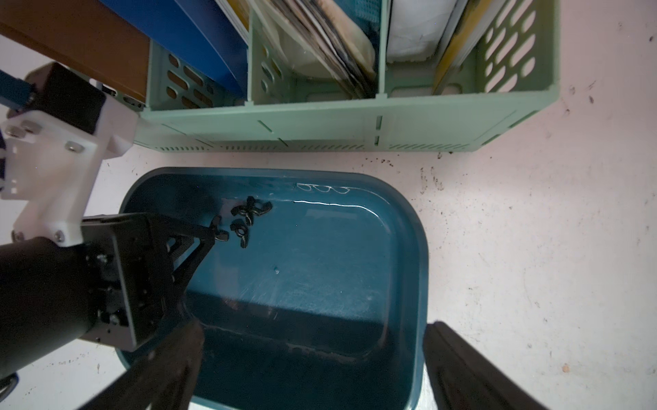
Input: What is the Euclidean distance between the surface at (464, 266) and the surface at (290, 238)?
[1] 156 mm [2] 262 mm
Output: [1]
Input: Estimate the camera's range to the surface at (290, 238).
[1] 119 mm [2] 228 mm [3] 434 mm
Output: [2]
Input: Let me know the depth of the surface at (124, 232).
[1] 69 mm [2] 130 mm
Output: [2]
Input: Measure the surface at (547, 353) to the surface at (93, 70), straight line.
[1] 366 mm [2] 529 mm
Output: [1]
